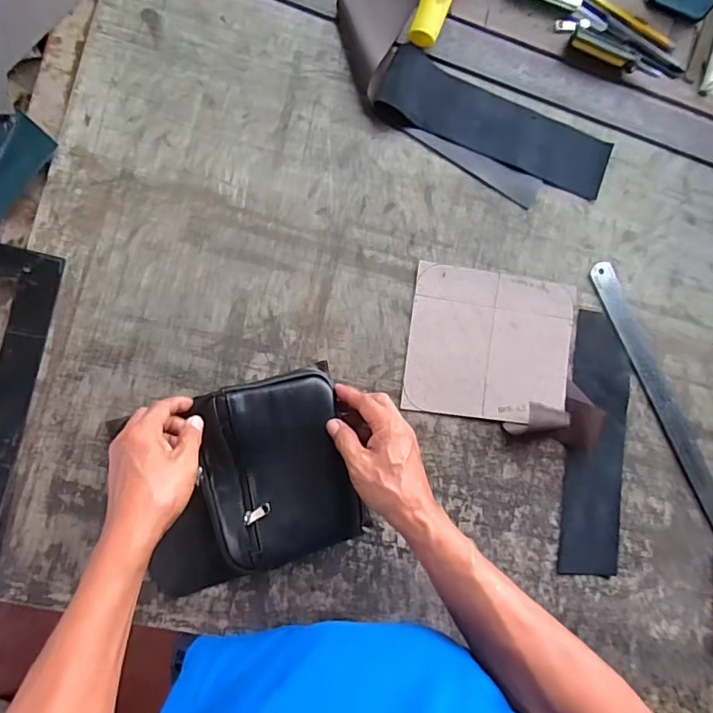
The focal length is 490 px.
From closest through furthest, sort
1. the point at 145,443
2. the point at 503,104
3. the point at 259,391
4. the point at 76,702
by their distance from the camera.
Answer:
the point at 76,702 < the point at 145,443 < the point at 259,391 < the point at 503,104

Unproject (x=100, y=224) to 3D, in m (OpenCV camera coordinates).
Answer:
(-0.258, -0.134, 0.491)

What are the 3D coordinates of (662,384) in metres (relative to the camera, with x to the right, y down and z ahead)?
(0.368, 0.034, 0.587)

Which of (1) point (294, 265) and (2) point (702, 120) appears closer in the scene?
(1) point (294, 265)

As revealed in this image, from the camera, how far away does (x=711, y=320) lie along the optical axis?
59.8 cm

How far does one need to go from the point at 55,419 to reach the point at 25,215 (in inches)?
8.17

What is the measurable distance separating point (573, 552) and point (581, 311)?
0.281m

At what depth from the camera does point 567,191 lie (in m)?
0.567

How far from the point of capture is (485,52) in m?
0.548

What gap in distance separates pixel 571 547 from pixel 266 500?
0.357 meters

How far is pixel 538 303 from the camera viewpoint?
56.4cm

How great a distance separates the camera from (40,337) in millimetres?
480

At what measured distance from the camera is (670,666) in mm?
591

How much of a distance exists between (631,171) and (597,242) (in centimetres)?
9.7

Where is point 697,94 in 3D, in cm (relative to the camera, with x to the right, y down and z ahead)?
(42.1, -32.4, 60.1)

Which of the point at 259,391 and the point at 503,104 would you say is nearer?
the point at 259,391

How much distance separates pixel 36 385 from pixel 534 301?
1.760 ft

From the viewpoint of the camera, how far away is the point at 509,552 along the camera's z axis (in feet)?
1.825

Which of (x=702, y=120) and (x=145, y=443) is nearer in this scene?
(x=145, y=443)

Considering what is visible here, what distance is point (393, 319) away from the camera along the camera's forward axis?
1.755ft

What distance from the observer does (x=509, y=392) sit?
1.822ft

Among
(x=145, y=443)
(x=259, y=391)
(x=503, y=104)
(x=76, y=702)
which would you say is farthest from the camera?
(x=503, y=104)

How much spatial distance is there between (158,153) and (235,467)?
33.1 cm
